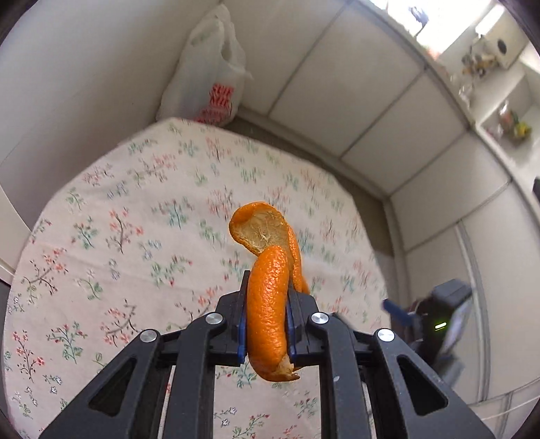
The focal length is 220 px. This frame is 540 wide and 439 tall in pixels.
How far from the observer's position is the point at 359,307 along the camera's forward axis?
0.338 meters

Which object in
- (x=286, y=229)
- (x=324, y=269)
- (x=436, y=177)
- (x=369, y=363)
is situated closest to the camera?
(x=369, y=363)

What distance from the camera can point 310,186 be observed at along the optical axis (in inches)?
17.46

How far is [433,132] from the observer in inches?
29.32

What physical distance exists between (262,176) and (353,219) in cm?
23.3

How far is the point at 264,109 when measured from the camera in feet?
2.786

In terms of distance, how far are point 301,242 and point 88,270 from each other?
311mm

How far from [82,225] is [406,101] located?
42.64 inches

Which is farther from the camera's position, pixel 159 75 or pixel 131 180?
pixel 159 75

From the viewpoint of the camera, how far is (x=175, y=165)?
0.306 m

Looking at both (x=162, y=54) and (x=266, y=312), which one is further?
(x=162, y=54)

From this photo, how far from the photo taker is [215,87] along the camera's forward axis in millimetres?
595

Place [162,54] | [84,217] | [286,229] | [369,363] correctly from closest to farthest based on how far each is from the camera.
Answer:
[369,363], [286,229], [84,217], [162,54]

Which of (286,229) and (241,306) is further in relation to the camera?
(286,229)

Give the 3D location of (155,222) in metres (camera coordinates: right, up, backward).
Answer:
(-0.146, -0.003, -0.247)

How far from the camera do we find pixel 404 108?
0.709 meters

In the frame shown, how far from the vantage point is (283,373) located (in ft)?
0.224

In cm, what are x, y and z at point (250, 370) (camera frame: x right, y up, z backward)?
(-2.2, -17.7, -20.8)

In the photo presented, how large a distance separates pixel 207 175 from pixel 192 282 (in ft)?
0.560

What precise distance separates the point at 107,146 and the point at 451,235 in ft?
4.113

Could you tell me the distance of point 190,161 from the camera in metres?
0.326

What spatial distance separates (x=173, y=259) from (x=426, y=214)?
1.049m

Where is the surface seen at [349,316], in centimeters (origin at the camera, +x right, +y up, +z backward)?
(13.4, -16.2, -31.7)
